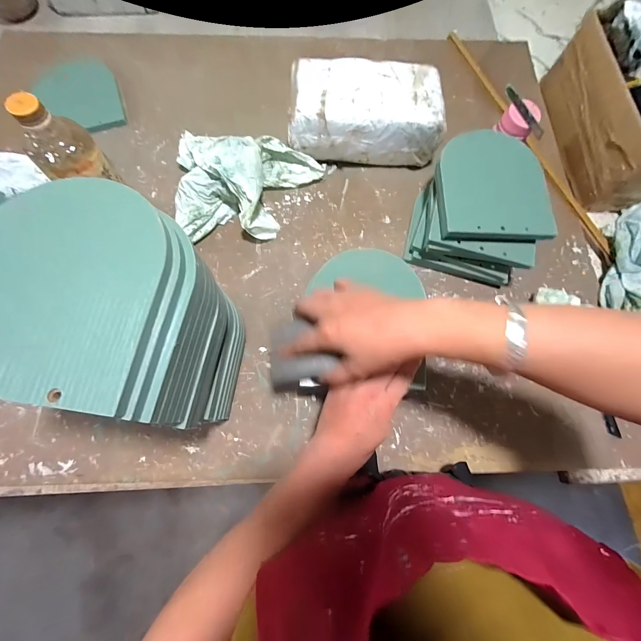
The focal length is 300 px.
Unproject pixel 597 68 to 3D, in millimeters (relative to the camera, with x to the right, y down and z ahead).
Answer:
(463, -422, 503)

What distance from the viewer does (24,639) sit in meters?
1.20

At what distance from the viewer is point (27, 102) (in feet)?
0.99

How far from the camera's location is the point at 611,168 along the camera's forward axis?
492 millimetres

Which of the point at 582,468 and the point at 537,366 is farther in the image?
the point at 582,468

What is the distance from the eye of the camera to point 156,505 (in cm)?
122.1

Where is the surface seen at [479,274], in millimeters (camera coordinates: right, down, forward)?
(245, -70, 464)

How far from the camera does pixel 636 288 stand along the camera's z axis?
1.490 ft

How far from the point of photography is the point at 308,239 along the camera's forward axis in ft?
1.62

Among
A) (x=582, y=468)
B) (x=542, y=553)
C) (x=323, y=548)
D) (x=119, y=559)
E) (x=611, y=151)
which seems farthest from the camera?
(x=119, y=559)

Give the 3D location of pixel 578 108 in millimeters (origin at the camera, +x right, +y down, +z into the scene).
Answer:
(464, -381, 541)

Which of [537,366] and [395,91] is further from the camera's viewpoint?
[395,91]

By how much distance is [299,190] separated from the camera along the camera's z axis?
524mm

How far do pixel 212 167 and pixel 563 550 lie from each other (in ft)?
1.77

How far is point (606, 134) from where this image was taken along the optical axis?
494 mm

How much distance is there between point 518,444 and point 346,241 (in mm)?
388

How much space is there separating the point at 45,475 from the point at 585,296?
2.719 feet

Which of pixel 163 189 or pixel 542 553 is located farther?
pixel 163 189

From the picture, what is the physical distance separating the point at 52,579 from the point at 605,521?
2.24 m

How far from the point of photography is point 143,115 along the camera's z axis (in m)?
0.56

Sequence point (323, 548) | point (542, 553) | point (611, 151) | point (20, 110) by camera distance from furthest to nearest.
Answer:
point (611, 151), point (20, 110), point (323, 548), point (542, 553)

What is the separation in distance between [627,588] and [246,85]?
80.4 centimetres

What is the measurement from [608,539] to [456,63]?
1688 millimetres
